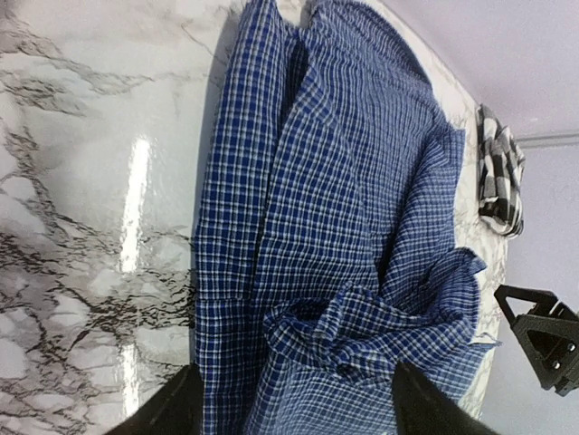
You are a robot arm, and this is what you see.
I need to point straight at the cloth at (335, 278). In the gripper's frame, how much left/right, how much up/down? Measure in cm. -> 2.4 cm to the right and 2.5 cm down
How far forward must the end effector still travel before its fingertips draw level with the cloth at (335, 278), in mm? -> ~98 mm
